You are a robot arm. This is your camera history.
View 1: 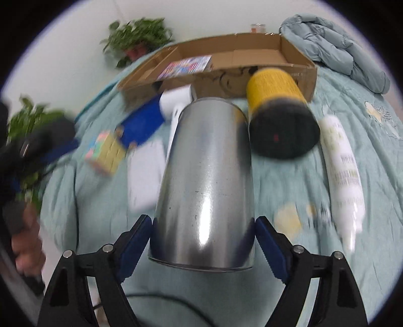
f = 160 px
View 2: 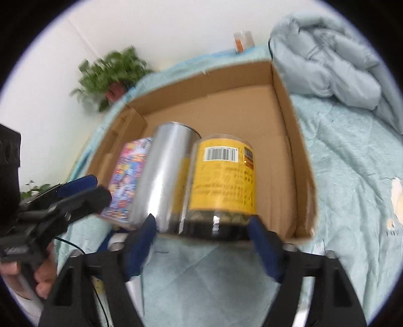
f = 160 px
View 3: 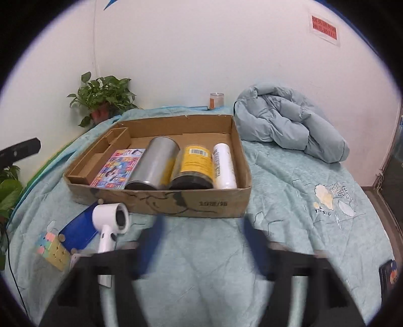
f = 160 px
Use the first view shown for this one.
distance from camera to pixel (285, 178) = 16.7 cm.
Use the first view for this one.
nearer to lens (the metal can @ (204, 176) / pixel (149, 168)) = The metal can @ (204, 176).
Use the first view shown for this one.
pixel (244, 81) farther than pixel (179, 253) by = 14.5 cm.
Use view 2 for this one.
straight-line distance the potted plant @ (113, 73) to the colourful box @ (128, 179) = 67.5 cm.
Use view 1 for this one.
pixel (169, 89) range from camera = 26.7 cm.
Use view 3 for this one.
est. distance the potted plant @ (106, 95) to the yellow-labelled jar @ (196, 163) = 81.7 cm.
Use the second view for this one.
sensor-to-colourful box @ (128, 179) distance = 28.1 cm.
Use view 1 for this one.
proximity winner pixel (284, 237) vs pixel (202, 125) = Pixel (284, 237).
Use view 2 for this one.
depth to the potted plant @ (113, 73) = 56.7 cm.
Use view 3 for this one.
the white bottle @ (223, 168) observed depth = 30.7 cm.
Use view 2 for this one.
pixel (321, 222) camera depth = 14.8 cm.
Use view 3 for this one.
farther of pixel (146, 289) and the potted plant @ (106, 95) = The potted plant @ (106, 95).
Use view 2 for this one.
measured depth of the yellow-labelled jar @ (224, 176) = 14.2 cm.
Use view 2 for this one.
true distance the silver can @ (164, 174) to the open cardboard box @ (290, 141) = 19.6 cm.
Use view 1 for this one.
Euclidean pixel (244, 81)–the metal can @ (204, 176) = 21.4 cm.
